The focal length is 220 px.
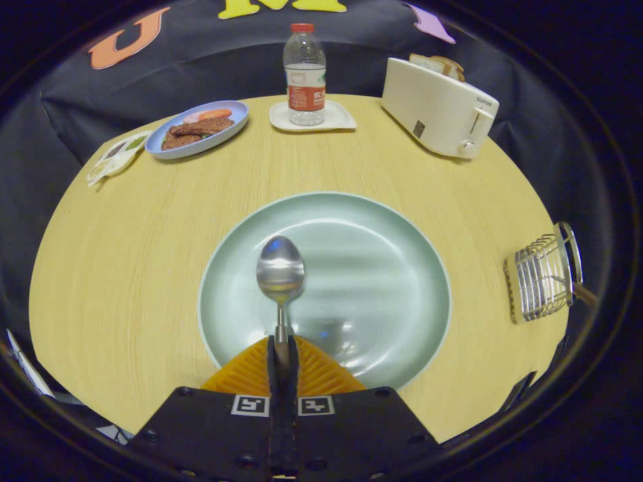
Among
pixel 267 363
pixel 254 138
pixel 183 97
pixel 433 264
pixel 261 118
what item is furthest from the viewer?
pixel 183 97

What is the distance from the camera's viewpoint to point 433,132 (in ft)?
0.83

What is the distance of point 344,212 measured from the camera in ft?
0.66

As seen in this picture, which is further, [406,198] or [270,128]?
[270,128]

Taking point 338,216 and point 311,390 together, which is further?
point 338,216

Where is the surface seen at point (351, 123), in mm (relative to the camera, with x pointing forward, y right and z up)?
(313, 60, 227)

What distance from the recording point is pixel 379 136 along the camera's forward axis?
1.027ft

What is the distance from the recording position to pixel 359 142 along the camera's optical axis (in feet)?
0.97

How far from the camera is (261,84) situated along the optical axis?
429 millimetres

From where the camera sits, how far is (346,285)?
175 mm

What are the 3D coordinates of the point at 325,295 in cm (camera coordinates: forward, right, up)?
(16.9, 0.4, -5.0)

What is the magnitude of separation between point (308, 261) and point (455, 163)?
1.078 feet

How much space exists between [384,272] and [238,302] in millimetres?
125

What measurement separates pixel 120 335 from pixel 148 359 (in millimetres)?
49

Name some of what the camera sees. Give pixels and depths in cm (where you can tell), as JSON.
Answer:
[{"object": "pale green round plate", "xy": [388, 221], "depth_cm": 19.3}, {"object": "shiny metal spoon", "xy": [280, 271], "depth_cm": 16.2}, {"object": "wire cutlery holder", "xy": [542, 281]}, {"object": "light wooden round table", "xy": [133, 248], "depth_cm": 17.8}]

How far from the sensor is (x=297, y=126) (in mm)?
299

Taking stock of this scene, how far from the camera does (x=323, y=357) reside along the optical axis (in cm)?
10.9
